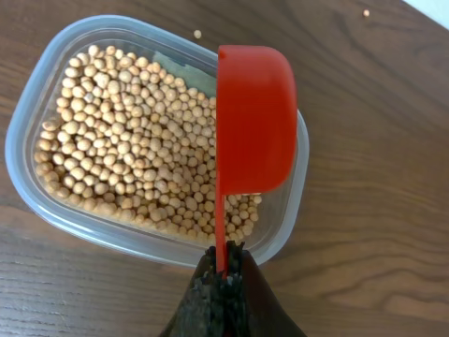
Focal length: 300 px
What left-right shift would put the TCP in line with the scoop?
About 0.5 in right, I think.

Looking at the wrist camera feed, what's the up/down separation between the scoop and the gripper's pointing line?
Target offset 2.0 in up.

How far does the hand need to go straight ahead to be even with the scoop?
Close to 1.2 in.

